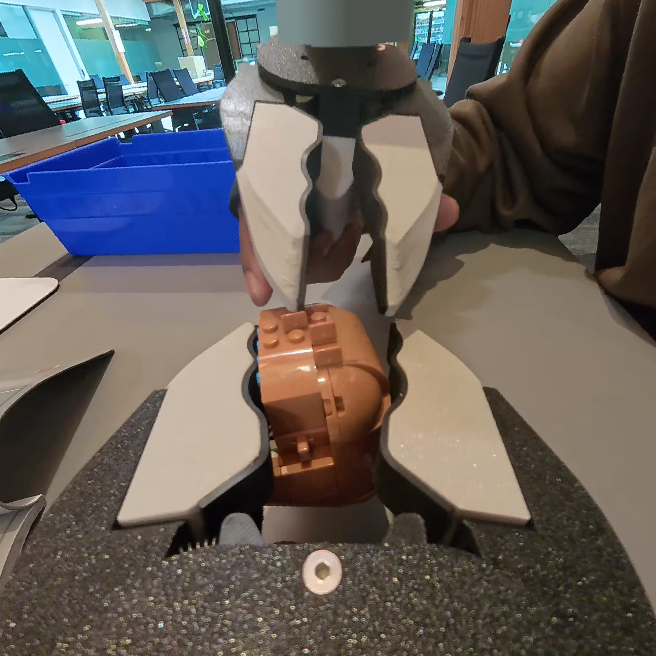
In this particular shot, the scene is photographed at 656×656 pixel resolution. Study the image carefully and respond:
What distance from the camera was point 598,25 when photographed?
25.4 cm

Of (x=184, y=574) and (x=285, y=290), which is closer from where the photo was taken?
(x=184, y=574)

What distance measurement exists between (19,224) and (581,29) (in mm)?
3880

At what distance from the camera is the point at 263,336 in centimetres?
10.5

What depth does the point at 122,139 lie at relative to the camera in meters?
2.670

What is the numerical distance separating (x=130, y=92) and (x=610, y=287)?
6.505 meters

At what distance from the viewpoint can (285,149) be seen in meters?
0.126

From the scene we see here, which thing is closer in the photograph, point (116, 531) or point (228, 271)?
point (116, 531)

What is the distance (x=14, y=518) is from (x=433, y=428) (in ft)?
0.709

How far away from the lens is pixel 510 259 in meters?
0.349

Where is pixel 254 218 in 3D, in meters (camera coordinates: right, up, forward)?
(-0.024, 0.036, 0.113)

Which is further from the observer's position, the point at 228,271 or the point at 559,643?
the point at 228,271

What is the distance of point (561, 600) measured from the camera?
0.048 m

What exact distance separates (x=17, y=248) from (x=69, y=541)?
1.975ft

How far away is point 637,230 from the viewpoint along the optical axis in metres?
0.238

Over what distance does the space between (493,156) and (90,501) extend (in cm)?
37.9

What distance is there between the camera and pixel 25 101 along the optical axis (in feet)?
8.124

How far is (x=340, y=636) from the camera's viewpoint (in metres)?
0.041

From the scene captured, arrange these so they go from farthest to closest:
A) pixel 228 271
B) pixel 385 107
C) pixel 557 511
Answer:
pixel 228 271 > pixel 385 107 > pixel 557 511

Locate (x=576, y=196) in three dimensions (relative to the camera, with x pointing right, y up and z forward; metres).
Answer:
(0.246, 0.128, 0.335)

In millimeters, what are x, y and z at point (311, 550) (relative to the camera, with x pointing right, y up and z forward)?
(-3, -36, 51)

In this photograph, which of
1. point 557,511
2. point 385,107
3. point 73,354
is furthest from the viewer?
point 73,354

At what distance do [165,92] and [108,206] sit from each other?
4.731 m
